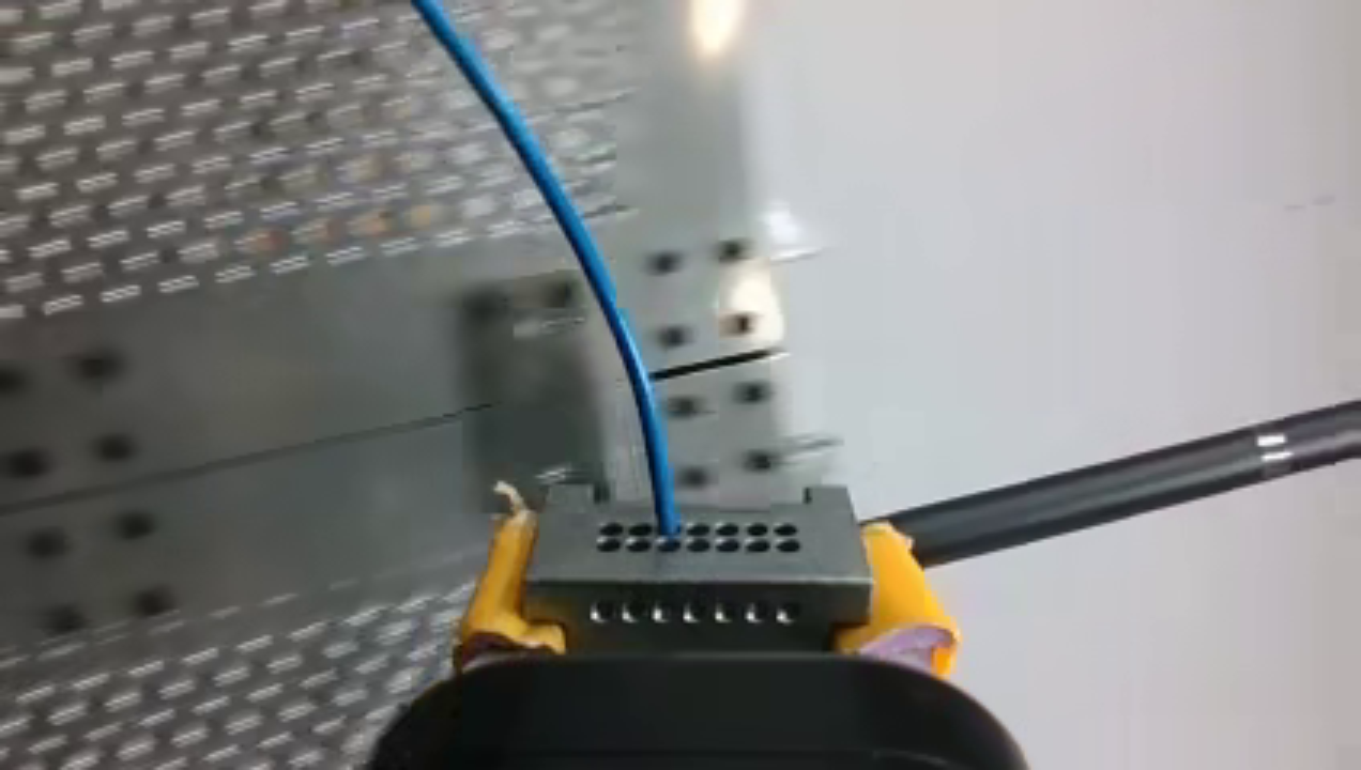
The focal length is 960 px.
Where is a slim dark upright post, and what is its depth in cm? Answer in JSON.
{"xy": [1125, 482], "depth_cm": 48.2}
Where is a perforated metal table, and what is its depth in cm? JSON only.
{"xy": [194, 162], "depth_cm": 35.7}
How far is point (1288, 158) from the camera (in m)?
0.474
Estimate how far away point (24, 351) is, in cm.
35.2
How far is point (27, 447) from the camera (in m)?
0.355
